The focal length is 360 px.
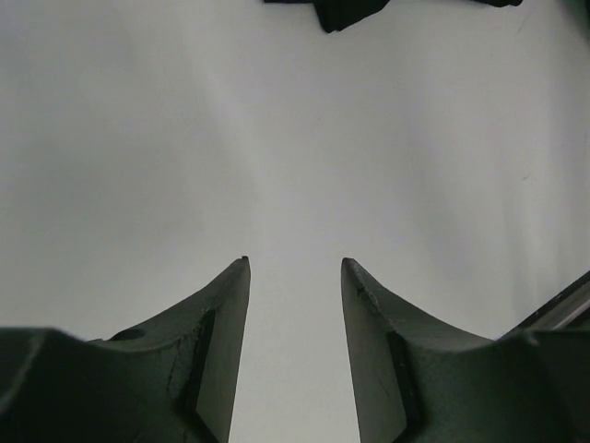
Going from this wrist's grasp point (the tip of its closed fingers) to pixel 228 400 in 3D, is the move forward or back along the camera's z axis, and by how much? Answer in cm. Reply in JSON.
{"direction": "back", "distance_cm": 4.2}

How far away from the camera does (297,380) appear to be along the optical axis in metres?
0.28

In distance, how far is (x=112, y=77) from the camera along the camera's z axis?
7.48 inches

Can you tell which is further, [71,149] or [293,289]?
[293,289]

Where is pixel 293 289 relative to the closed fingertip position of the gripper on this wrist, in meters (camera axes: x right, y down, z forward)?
(-0.001, 0.030, 0.114)

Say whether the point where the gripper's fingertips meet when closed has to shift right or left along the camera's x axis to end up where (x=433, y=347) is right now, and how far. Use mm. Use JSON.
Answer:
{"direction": "right", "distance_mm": 24}

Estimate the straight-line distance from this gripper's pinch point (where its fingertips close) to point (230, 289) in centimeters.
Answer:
4.5

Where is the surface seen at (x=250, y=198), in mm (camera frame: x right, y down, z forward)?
(-31, -17, 236)

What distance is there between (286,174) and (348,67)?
3.40 inches

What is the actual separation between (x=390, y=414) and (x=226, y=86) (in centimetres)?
19.7

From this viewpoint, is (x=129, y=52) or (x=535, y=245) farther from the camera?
(x=535, y=245)

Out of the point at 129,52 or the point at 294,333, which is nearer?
the point at 129,52

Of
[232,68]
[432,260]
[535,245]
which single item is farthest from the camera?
[535,245]

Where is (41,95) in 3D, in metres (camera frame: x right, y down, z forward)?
(-0.129, -0.064, 0.178)

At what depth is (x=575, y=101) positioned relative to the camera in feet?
1.21

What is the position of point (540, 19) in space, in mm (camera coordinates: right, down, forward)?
(218, -184, 322)

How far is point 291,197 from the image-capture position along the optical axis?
9.80 inches

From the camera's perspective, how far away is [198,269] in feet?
0.76

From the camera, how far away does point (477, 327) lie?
1.215ft

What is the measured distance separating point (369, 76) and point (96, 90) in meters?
0.17

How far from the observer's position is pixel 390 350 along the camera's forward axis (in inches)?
2.87

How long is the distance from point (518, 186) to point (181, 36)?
0.33 meters

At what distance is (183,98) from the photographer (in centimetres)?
20.7

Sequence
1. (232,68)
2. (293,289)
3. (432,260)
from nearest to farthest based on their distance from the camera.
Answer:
(232,68) < (293,289) < (432,260)

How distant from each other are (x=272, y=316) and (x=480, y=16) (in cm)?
29.1

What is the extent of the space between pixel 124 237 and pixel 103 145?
0.172 feet

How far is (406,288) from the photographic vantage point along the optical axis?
313mm
